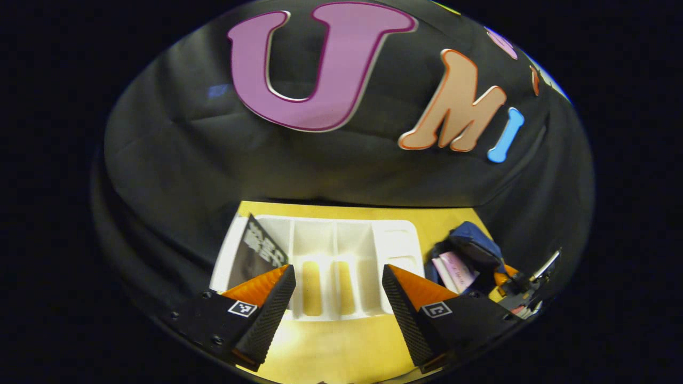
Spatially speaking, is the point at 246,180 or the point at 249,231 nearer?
the point at 249,231

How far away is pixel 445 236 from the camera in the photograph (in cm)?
58.9

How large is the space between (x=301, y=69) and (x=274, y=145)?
201 millimetres

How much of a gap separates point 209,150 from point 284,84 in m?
0.251

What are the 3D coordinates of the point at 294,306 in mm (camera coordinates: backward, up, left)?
(-306, -296, 111)

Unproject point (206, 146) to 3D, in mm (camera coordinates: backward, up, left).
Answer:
(-293, 130, 320)

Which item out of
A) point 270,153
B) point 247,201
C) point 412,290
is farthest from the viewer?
point 247,201

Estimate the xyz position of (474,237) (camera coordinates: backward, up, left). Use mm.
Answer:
(-477, -181, -496)

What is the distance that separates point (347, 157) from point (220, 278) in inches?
14.77

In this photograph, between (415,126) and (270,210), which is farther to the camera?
(270,210)

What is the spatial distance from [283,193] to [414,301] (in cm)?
49.8

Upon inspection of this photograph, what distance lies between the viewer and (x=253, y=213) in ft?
1.681

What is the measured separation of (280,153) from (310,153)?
0.233 feet

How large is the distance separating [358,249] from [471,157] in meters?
0.491

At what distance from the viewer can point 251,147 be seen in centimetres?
33.9

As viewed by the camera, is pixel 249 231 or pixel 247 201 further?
pixel 247 201

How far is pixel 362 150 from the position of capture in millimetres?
382

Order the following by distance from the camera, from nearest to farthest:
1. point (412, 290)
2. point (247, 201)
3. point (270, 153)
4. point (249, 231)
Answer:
point (412, 290), point (249, 231), point (270, 153), point (247, 201)

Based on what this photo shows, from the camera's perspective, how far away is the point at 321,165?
1.373 feet

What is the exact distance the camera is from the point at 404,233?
14.02 inches

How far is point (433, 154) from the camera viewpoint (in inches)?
16.17

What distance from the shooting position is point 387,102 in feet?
0.894

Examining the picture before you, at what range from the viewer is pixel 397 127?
12.75 inches
